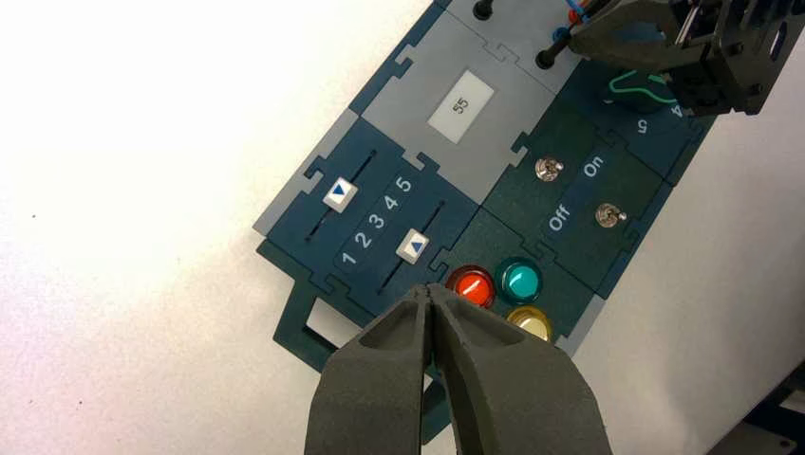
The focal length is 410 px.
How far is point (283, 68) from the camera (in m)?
0.36
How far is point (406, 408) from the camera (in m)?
0.07
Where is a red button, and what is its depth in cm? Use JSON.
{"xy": [471, 280], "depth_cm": 26.4}
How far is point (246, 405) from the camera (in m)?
0.33
